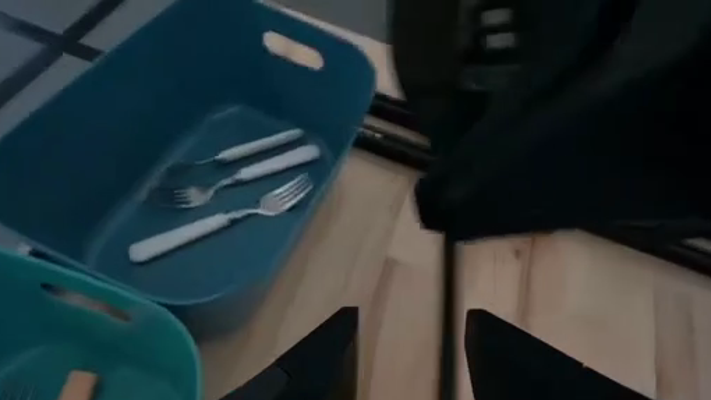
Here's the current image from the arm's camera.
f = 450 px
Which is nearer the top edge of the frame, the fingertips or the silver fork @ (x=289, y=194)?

the silver fork @ (x=289, y=194)

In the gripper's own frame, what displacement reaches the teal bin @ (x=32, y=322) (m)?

left 0.245 meters / down 0.091 meters / forward 0.172 meters

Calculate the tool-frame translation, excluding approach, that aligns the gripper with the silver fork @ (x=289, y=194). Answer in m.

left 0.096 meters / down 0.037 meters

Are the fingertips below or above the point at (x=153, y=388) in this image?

above

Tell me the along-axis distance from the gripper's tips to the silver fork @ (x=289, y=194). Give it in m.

0.328 meters

